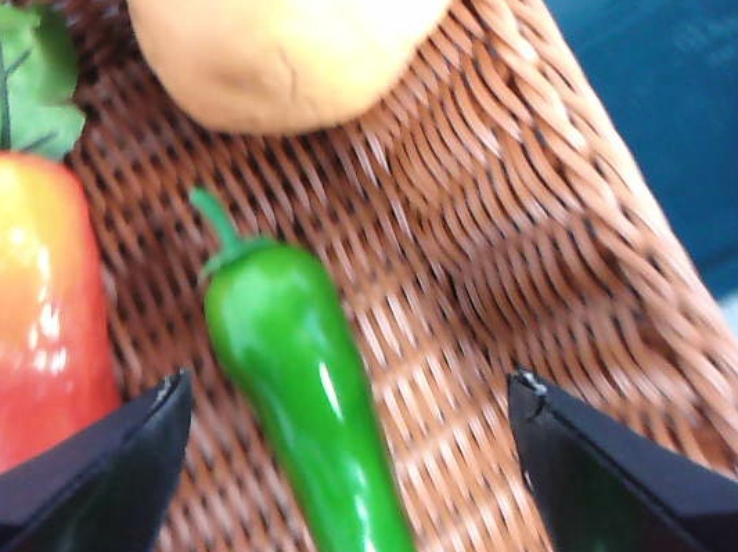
pixel column 553, row 448/the pepper at column 302, row 415 closer to camera ... pixel column 553, row 448
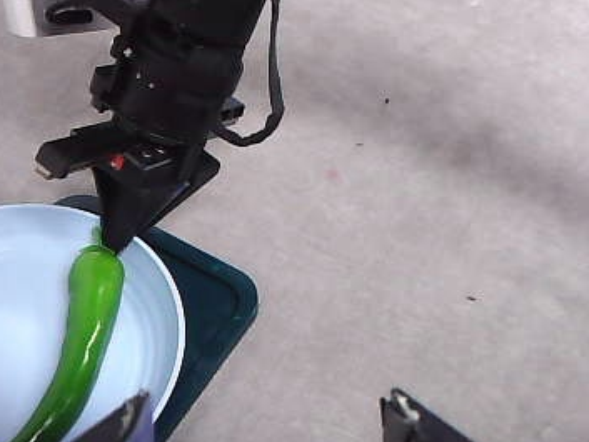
pixel column 142, row 132/pixel column 483, row 202 closer to camera ... pixel column 142, row 132
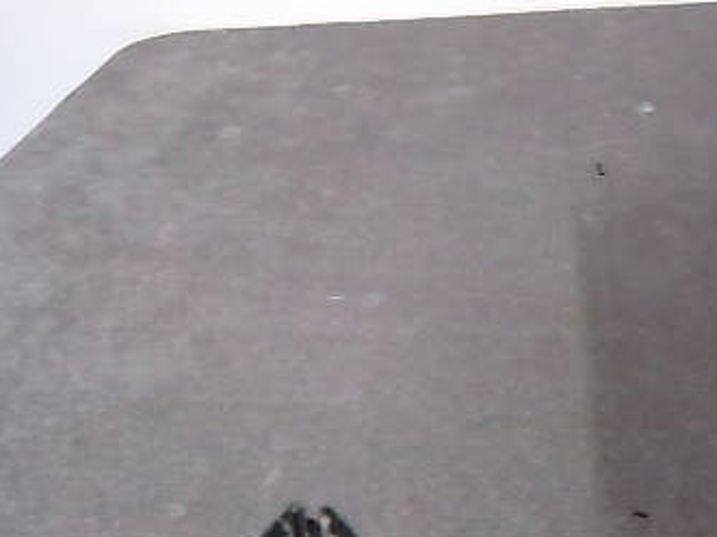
pixel column 603, row 107/pixel column 24, row 120 closer to camera ... pixel column 603, row 107
